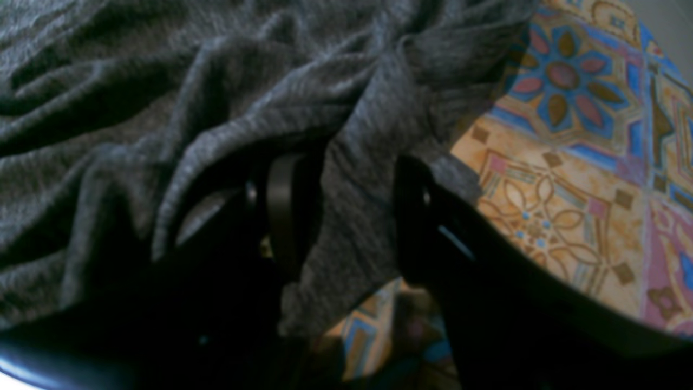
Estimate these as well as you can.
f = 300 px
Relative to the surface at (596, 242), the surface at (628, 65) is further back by 2.8 centimetres.
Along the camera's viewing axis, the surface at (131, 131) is 11.8 centimetres out.
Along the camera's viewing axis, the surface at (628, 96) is 15.1 centimetres out.
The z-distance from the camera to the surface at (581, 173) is 13.7 centimetres.
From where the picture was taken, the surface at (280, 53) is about 12.5 centimetres away.
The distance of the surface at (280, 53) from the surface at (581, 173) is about 14.6 centimetres.
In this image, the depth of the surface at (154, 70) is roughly 12.0 centimetres.
